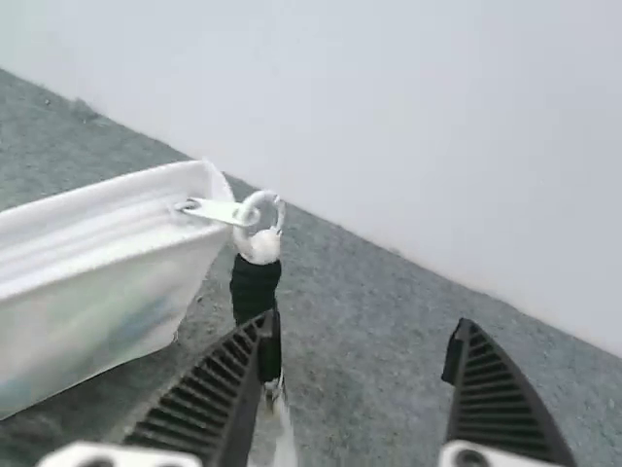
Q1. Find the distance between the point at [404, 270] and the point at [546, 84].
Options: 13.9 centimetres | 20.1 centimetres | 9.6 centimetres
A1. 20.1 centimetres

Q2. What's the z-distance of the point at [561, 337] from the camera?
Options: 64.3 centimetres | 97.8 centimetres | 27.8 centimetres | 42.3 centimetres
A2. 42.3 centimetres

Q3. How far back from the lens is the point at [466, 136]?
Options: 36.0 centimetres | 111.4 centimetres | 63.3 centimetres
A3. 36.0 centimetres

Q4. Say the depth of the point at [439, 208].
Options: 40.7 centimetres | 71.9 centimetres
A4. 40.7 centimetres

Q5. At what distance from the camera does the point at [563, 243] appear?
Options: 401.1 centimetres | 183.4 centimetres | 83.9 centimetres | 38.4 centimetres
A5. 38.4 centimetres

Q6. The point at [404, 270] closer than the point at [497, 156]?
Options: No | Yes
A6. No

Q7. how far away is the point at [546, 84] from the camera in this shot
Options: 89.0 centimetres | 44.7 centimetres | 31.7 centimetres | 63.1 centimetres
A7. 31.7 centimetres

